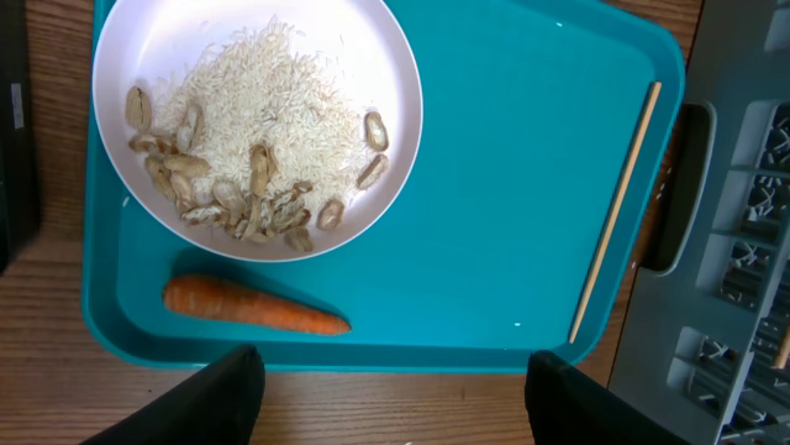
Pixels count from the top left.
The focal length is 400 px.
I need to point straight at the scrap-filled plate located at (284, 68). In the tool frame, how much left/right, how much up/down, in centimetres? It's 7 centimetres left and 5 centimetres up in the gripper's frame.
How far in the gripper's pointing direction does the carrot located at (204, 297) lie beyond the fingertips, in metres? It's 0.13 metres.
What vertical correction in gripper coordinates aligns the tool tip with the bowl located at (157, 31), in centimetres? The up/down offset of the bowl located at (157, 31) from the tool axis, in the gripper's own frame, is 7 centimetres up.
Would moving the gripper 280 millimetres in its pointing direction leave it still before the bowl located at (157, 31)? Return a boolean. false
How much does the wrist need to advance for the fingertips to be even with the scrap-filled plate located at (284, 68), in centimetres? Looks like 19 centimetres.
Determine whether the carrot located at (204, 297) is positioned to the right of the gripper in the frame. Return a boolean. false
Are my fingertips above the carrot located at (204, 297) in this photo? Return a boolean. False.
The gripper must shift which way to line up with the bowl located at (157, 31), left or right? The bowl located at (157, 31)? left.
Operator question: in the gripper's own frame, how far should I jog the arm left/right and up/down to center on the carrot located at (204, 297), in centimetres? To center the carrot located at (204, 297) on the tool axis, the gripper moves 12 centimetres left and 8 centimetres down.
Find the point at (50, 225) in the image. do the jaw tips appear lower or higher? The jaw tips are lower in the image.
